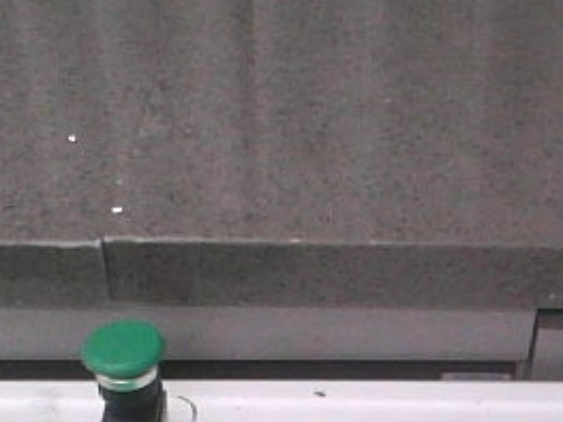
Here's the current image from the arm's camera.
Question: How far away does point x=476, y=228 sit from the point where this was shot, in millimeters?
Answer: 537 millimeters.

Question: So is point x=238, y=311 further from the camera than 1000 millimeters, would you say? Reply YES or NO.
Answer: NO.

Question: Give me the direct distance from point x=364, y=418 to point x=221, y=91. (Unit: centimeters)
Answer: 24.1 centimeters.

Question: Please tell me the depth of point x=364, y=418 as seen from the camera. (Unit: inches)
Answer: 21.7 inches.

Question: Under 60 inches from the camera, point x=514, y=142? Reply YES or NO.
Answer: YES.

